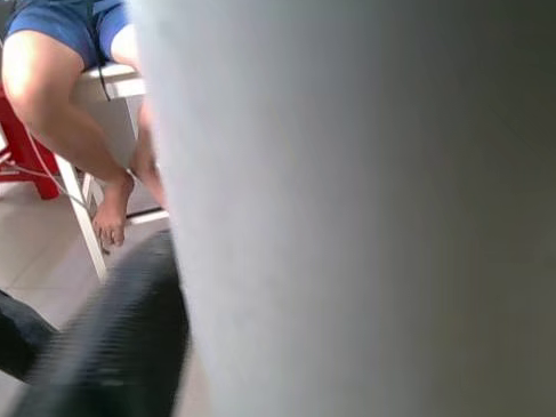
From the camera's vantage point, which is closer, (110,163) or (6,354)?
(6,354)

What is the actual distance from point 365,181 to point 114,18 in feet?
3.244

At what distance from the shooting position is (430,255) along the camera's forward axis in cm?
5.2

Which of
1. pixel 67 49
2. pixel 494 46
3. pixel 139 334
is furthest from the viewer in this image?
pixel 67 49

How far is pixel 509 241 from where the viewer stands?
5.2 cm

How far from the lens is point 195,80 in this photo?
0.174 feet

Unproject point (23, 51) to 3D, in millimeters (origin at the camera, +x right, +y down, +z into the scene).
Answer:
(-472, -290, 847)

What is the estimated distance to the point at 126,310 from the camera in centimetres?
6.5

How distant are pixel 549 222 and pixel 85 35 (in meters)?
1.007

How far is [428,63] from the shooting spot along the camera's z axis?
44 millimetres

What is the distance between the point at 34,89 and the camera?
845 mm

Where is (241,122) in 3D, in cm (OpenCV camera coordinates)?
(-0.4, -1.0, 5.2)

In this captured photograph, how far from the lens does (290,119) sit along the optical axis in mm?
49

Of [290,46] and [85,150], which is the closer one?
[290,46]

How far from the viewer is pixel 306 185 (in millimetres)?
51

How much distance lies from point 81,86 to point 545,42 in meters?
0.993

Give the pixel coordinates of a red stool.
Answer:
(1, 136)

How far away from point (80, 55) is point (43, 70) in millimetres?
77
